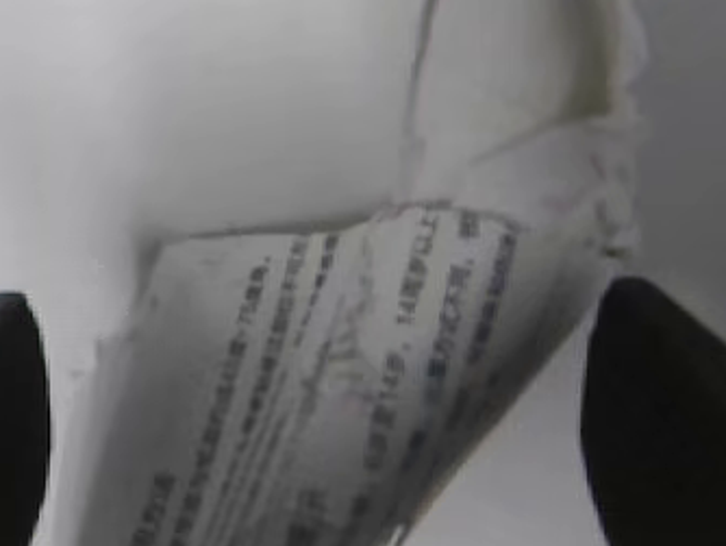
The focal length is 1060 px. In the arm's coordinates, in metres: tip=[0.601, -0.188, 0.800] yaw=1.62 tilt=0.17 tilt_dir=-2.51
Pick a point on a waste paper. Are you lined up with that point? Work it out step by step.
Waste paper: pixel (361, 392)
Where the gripper would land: (322, 369)
Error right in the image ≈ 0.005 m
Error up in the image ≈ 0.005 m (as if seen from straight overhead; perspective puts the point's pixel below the landing spot)
Image right, in the arm's axes = (cos(yaw), sin(yaw)) = (cos(1.62), sin(1.62)) = (-0.049, 0.999)
Image up, in the arm's axes = (-sin(yaw), cos(yaw)) = (-0.999, -0.049)
Move = error right × image right + error up × image up = 0.005 × (-0.049, 0.999) + 0.005 × (-0.999, -0.049) = (-0.005, 0.005) m
New position = tip + move = (0.601, -0.188) + (-0.005, 0.005) = (0.596, -0.183) m
Distance to move = √((-0.005)² + 0.005²) = 0.007 m
Lined up (within 0.02 m)? 0.007 < 0.02, so yes
